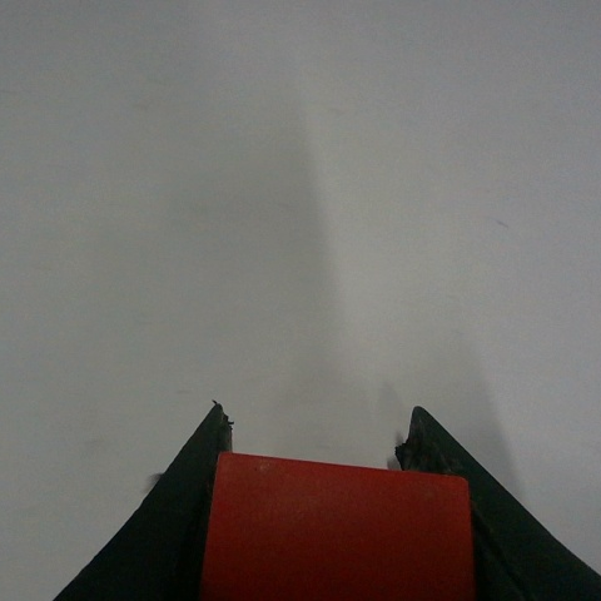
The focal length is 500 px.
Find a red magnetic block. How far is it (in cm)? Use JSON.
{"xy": [307, 531], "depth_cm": 6.6}
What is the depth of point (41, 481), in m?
0.12
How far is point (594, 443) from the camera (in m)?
0.11
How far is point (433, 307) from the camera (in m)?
0.13
